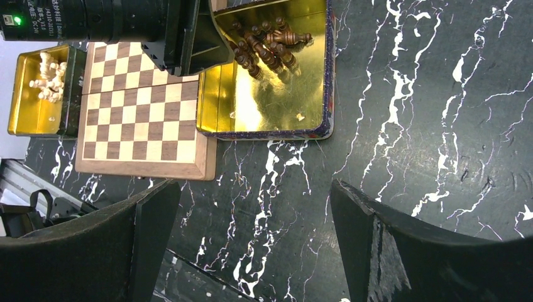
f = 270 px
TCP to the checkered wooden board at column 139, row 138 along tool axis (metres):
0.220
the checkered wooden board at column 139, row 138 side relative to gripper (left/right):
left
